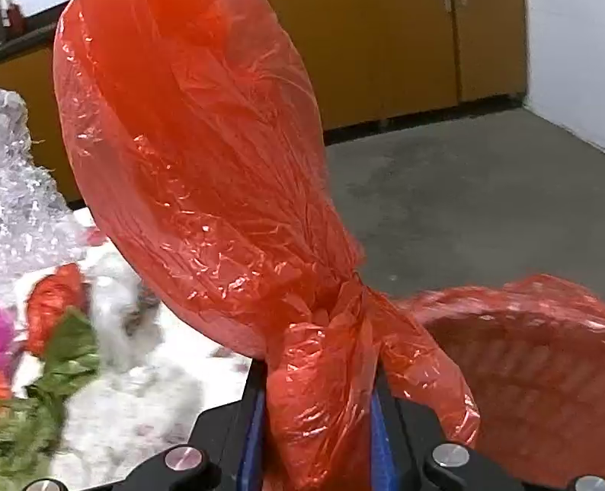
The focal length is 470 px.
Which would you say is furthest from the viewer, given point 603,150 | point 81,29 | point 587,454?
point 603,150

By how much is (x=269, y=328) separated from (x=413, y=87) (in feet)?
6.217

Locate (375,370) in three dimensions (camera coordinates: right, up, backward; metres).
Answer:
(0.016, -0.028, -0.103)

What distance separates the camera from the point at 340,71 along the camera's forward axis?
1.732m

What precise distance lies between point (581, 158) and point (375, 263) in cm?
95.9

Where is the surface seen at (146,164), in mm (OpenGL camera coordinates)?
(-34, 18, -97)

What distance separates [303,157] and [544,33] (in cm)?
201.7

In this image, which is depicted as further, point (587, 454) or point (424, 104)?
point (424, 104)

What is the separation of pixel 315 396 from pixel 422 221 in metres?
1.308

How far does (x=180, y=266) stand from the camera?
0.330 ft

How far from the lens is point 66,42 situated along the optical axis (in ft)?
0.300

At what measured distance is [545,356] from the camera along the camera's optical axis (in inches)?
12.77

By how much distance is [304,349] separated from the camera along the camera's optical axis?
100 millimetres

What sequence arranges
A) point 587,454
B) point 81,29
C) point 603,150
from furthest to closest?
point 603,150
point 587,454
point 81,29

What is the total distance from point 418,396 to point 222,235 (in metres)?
0.062

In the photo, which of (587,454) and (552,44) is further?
(552,44)

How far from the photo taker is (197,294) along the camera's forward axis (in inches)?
3.96

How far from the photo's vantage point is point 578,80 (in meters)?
1.531

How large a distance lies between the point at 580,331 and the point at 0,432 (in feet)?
1.399

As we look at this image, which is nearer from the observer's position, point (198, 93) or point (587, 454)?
point (198, 93)

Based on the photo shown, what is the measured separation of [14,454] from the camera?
263 mm

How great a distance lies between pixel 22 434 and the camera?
27.4 cm

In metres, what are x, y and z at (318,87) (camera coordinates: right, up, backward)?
(0.061, 0.610, -1.749)
